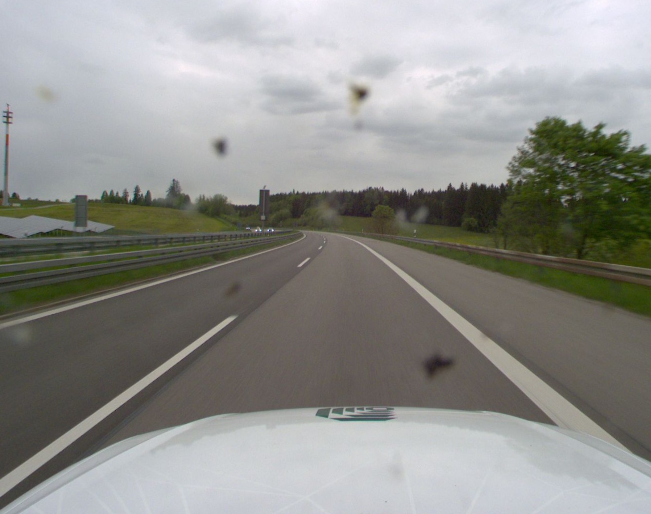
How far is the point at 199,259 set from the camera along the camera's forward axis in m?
21.2

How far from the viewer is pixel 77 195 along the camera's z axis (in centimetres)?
5035

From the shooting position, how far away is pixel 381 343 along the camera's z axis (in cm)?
630

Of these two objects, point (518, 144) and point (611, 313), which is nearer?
point (611, 313)

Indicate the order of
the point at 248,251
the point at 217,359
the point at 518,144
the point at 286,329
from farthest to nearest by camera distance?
the point at 248,251 > the point at 518,144 > the point at 286,329 > the point at 217,359

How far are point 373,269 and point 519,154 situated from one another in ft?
48.7

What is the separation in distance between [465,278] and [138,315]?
883 cm

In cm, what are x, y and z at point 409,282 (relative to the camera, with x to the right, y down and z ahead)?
(231, 68, 1307)

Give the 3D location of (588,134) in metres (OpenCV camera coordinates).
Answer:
(13.11, -6.02, 22.84)

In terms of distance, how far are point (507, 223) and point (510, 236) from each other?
3.19ft

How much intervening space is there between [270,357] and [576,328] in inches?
175

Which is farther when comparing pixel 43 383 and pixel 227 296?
pixel 227 296

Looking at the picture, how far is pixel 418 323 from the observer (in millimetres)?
7489

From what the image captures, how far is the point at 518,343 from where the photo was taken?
604 cm

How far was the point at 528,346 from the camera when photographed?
19.5ft

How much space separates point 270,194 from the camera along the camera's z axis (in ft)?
165

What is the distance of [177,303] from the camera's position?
10.6 metres

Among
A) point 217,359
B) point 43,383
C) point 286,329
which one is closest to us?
point 43,383

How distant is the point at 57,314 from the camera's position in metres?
9.58

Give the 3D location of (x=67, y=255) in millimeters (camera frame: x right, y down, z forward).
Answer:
(-7854, -72, 15130)

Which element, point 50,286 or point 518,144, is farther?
point 518,144

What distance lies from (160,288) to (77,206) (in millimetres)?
43014

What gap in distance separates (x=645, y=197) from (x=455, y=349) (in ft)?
68.2
